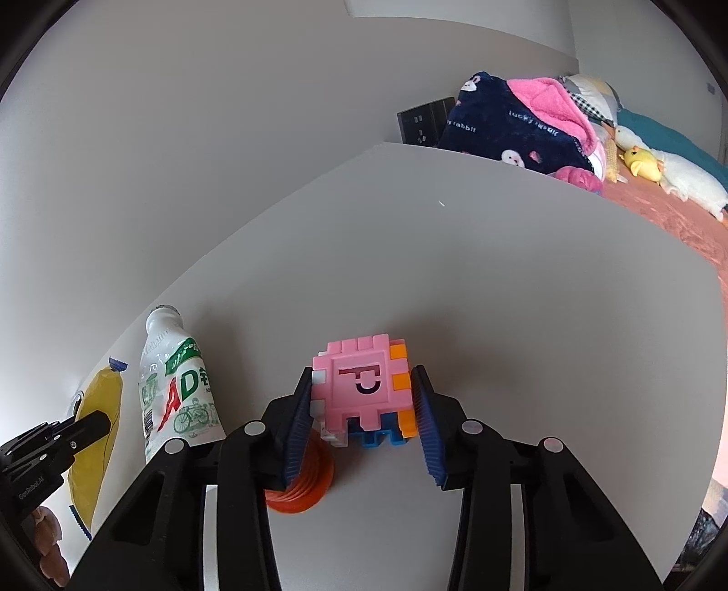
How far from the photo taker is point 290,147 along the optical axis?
29.5 centimetres

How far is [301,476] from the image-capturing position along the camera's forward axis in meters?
0.094

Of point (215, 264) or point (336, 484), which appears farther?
point (215, 264)

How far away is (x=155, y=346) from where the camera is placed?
6.02 inches

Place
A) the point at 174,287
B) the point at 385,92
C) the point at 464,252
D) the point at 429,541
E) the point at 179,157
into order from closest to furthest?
the point at 429,541 → the point at 464,252 → the point at 179,157 → the point at 174,287 → the point at 385,92

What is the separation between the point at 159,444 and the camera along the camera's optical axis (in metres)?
0.103

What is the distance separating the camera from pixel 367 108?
33.4 centimetres

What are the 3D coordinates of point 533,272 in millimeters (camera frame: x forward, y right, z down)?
(162, 114, -23)

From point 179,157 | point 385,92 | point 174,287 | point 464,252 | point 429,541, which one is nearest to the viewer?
point 429,541

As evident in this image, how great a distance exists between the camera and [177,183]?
22.5 cm

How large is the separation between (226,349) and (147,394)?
0.070 meters

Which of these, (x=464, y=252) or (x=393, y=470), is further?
(x=464, y=252)

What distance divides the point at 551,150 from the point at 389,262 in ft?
1.130

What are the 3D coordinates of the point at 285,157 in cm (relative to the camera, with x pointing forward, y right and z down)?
(29.9, -9.6, -18.2)

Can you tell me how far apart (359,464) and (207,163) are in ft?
1.007

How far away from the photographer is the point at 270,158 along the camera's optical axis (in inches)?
11.32

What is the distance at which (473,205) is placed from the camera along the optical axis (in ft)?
0.734

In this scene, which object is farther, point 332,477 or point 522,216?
point 522,216

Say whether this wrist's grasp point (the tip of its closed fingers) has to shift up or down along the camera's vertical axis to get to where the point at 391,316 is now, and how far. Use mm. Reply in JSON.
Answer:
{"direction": "up", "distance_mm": 30}

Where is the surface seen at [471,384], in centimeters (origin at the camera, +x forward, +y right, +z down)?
(13.0, 5.4, 3.9)

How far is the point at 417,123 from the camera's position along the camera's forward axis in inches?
15.59

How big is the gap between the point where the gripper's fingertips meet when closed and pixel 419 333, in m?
0.046

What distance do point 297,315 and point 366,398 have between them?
10.4 centimetres

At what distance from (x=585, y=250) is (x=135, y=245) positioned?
418 millimetres

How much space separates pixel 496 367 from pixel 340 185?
10.39 inches

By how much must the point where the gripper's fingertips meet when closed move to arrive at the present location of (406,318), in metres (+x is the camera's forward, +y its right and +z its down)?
(0.037, 0.024, -0.029)

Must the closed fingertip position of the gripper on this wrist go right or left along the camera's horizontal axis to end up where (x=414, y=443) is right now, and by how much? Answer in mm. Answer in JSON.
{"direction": "right", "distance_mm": 22}
